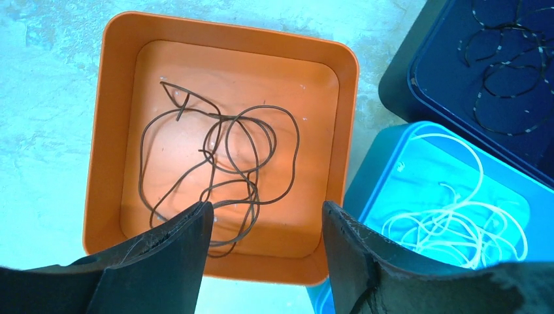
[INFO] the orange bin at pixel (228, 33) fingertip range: 13.8 cm
